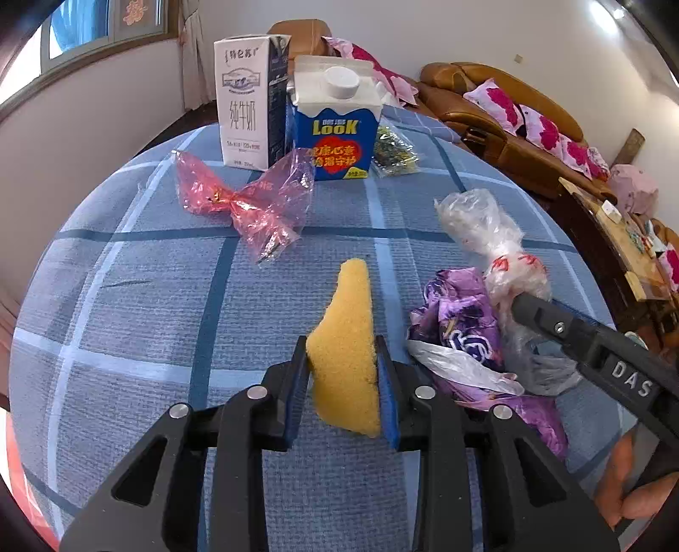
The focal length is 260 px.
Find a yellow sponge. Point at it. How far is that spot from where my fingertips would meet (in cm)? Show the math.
Where the fingertips would meet: pixel (339, 347), depth ≈ 13.1 cm
Yellow sponge: pixel (340, 347), depth ≈ 10.8 cm
Forward = object depth − fingertip depth = 10.8 − 13.1 = -2.3 cm
Right of the fingertips ≈ 0.0 cm
Down from the fingertips ≈ -0.6 cm
Distance = √(forward² + right² + down²) = √((-2.3)² + 0.0² + (-0.6)²) = 2.4 cm
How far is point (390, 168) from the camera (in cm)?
25.0
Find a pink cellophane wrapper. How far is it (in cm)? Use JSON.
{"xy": [270, 209], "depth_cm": 15.8}
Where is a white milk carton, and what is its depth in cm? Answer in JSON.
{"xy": [251, 66], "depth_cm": 14.5}
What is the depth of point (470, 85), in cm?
147.5
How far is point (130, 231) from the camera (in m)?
0.163
